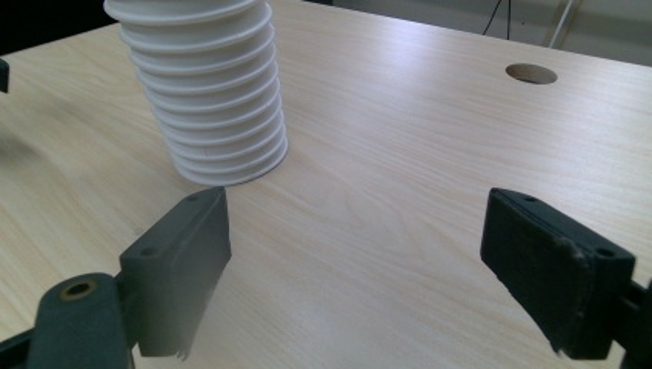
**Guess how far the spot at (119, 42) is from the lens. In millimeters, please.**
roughly 443mm

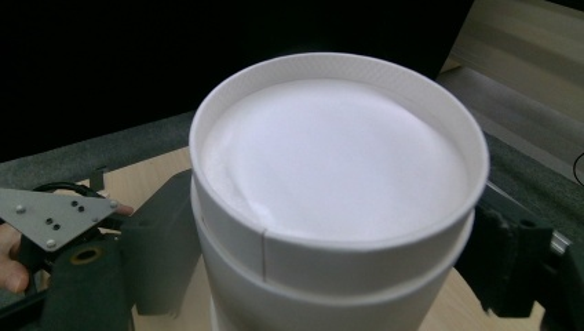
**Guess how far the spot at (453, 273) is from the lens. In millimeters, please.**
roughly 368mm

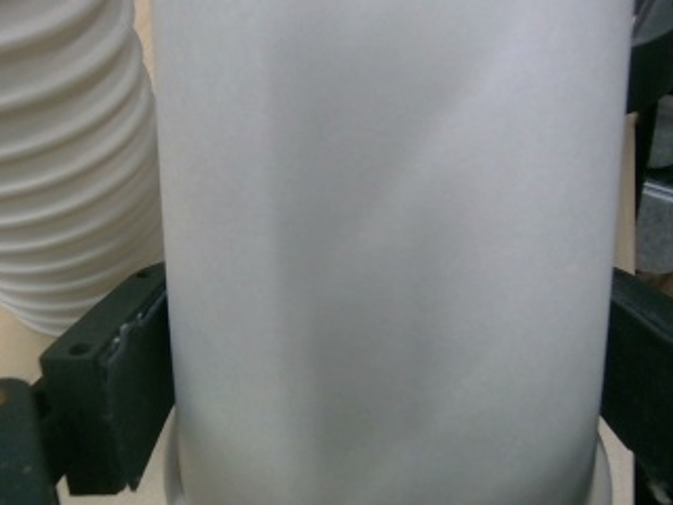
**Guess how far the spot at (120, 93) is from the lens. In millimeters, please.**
roughly 133mm

